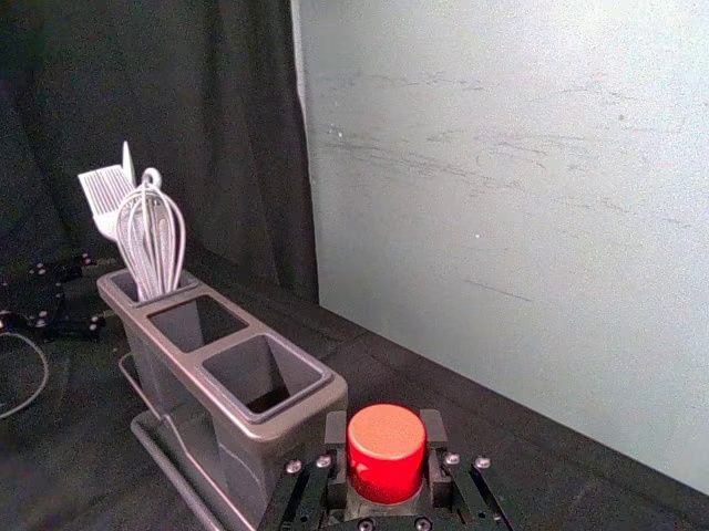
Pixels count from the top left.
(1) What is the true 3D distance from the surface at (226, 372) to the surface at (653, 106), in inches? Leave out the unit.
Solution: 22.9
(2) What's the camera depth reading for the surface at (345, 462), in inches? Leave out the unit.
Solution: 5.6
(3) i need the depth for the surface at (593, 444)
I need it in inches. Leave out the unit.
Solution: 15.5
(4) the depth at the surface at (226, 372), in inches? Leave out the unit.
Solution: 10.2
